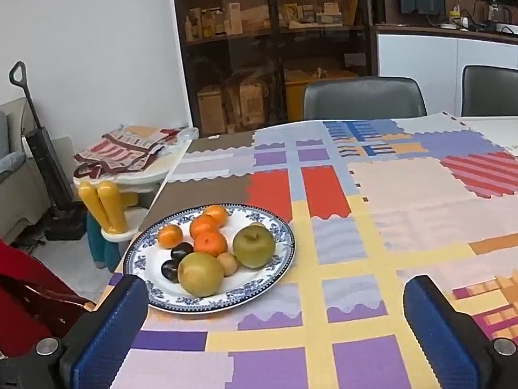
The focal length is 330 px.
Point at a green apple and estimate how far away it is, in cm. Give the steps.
Position in the image: (253, 244)
Endpoints: (238, 261), (269, 231)
Size in pixels = √((269 − 238)² + (261 − 231)²) = 43 px
Actual size ≈ 4.7 cm
Distance from the camera = focal length × actual size ÷ size in pixels = 330 × 4.7 ÷ 43 = 36.1 cm
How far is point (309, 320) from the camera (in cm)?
30.2
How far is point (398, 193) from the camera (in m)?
0.50
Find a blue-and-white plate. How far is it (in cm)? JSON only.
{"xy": [143, 258], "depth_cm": 39.0}
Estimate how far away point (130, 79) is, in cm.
162.5
